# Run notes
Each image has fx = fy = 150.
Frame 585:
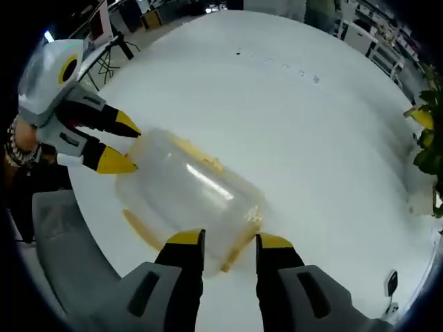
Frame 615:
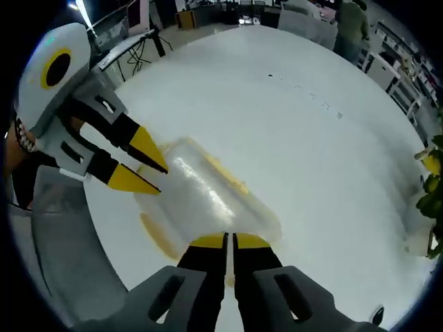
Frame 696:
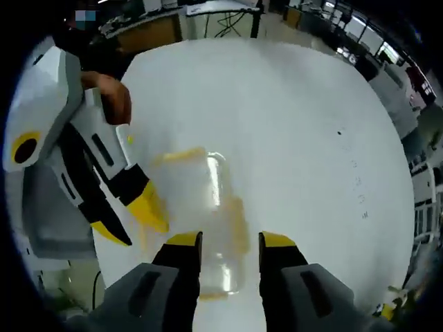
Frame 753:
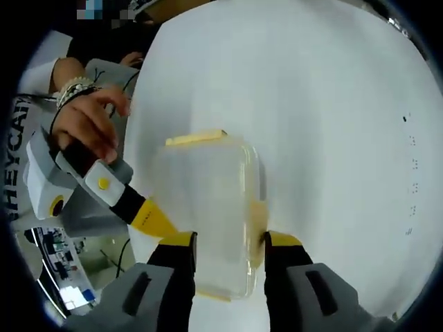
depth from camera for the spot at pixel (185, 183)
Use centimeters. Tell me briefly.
Roughly 18 cm.
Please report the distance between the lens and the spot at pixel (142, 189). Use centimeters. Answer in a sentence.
Its depth is about 25 cm.
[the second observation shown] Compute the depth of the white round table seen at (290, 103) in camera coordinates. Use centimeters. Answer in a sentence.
It's about 28 cm away.
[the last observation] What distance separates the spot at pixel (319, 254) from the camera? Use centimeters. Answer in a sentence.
It's 15 cm away.
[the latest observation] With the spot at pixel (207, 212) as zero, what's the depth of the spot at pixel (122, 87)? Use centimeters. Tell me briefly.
Roughly 11 cm.
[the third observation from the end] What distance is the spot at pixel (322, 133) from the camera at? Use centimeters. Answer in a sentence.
I'd estimate 25 cm.
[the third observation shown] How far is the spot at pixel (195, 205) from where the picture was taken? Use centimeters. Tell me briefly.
22 cm from the camera.
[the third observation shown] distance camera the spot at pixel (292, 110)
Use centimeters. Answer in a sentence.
It's roughly 29 cm from the lens.
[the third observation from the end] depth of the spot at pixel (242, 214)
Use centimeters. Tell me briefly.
Somewhere near 21 cm.
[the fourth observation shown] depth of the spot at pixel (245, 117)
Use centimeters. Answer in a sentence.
I'd estimate 19 cm.
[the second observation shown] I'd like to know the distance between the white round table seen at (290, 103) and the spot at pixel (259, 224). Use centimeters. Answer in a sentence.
I get 26 cm.
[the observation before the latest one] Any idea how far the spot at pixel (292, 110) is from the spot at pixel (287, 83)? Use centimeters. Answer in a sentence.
It comes to 10 cm.
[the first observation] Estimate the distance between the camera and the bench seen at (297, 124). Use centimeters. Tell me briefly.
Estimated at 22 cm.
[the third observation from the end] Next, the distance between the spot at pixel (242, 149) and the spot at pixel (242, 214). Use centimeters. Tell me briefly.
Approximately 11 cm.
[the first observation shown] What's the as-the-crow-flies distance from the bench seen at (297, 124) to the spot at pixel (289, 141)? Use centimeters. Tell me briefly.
approx 4 cm
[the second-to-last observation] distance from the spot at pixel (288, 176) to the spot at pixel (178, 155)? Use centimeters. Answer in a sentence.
It comes to 19 cm.
